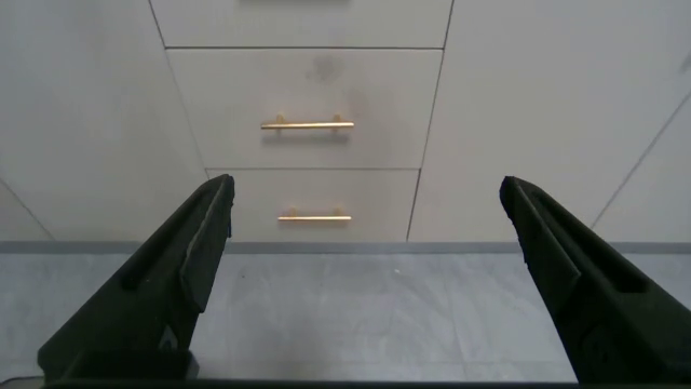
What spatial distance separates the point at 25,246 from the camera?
84.1cm

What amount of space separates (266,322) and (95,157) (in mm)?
455

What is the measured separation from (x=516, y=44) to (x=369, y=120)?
252mm

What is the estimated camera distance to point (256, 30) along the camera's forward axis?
500mm

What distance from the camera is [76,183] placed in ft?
2.27

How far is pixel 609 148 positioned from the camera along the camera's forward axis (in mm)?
681

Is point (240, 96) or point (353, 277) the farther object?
point (353, 277)

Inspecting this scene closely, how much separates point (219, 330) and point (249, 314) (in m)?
0.07

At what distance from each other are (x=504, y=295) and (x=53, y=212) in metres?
1.01

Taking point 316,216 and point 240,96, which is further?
point 316,216

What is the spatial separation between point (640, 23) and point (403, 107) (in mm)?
359

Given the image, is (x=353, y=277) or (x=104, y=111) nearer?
(x=104, y=111)

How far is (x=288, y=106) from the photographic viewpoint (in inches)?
23.29

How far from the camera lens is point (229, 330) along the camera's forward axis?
2.367 ft

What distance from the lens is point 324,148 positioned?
0.66 m

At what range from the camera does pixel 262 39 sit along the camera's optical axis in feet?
1.67

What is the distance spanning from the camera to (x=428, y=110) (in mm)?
608

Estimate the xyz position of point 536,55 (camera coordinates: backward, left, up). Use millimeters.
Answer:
(-543, -297, 213)

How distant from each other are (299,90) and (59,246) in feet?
2.35

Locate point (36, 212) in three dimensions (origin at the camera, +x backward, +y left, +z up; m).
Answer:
(-0.753, 0.662, -0.041)

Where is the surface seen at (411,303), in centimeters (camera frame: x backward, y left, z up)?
(-77.2, -14.9, -24.1)
